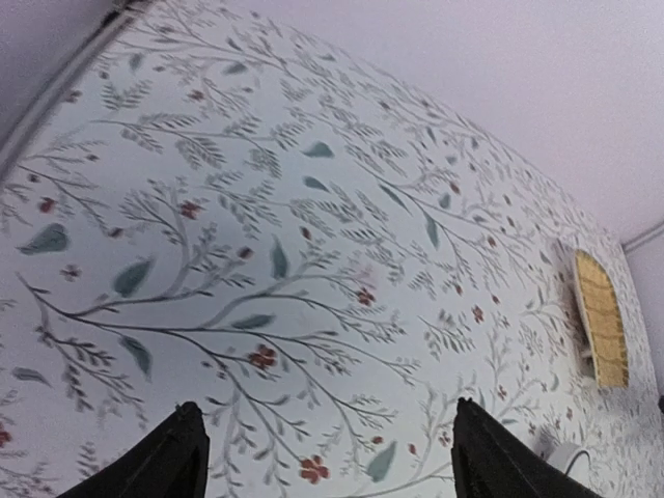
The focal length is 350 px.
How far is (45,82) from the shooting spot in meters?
0.209

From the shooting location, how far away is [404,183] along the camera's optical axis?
343mm

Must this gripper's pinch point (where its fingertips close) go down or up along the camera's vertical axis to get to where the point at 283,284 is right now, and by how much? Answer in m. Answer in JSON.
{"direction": "up", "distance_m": 0.025}

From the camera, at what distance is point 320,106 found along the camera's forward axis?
33.8cm

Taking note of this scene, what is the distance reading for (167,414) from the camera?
0.527 feet

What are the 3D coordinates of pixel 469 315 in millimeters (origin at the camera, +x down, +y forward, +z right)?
(66, 302, 128)

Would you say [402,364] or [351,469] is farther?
[402,364]

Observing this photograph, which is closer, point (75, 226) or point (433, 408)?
point (75, 226)

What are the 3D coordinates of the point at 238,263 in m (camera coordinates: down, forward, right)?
(0.012, 0.222, -0.058)

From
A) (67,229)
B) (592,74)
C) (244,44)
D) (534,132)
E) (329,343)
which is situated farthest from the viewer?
(534,132)

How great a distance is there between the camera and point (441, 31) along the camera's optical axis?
0.386m

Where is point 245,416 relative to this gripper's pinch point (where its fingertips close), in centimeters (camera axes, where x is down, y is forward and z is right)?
(4.5, 8.6, -4.8)

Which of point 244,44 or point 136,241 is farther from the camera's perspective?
point 244,44

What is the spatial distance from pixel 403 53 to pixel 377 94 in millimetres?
87

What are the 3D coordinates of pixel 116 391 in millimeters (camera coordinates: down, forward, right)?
(78, 152, -112)

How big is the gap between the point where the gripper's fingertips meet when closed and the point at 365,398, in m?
0.138

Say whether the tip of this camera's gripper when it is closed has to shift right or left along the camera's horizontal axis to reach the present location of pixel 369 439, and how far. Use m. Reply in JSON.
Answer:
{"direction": "right", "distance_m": 0.026}

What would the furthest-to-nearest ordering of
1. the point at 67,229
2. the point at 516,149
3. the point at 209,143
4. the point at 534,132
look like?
the point at 516,149
the point at 534,132
the point at 209,143
the point at 67,229

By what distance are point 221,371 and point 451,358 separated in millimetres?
184

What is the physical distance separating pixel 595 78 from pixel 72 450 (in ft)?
2.301

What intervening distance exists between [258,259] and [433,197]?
8.15 inches

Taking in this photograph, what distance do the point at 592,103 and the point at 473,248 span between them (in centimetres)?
37.3

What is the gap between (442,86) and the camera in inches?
18.13

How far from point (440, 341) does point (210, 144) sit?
0.788ft

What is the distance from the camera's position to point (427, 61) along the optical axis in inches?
16.89

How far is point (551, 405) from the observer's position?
307 mm

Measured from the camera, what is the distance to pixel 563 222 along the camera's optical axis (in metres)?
0.531
